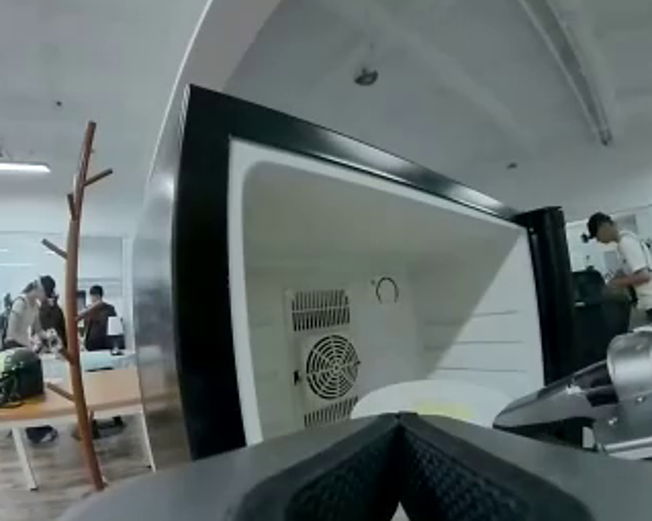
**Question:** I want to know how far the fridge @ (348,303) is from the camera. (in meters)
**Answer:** 0.41 m.

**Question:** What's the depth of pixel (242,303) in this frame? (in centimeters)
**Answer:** 12 cm.

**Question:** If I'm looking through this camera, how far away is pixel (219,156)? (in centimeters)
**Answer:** 13 cm.

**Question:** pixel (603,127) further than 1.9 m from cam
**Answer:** Yes.

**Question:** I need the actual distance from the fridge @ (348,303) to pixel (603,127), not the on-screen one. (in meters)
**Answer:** 5.10 m.

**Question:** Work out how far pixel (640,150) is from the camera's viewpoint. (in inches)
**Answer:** 121 in.

